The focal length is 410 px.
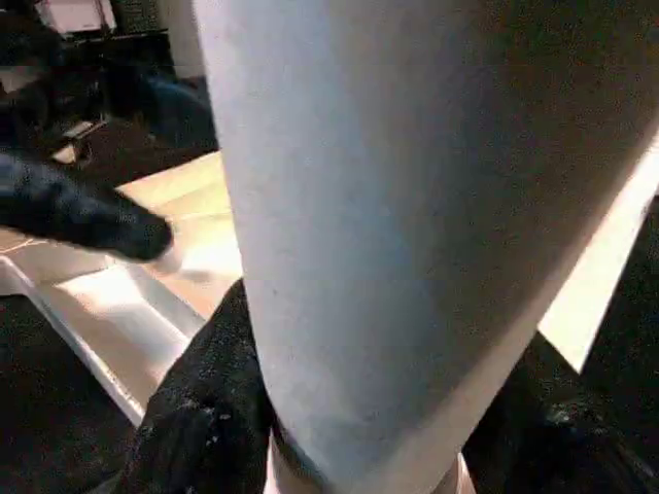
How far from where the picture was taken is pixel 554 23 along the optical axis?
33 millimetres

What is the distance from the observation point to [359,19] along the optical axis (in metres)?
0.034

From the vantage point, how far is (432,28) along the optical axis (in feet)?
0.110

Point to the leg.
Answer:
(411, 207)
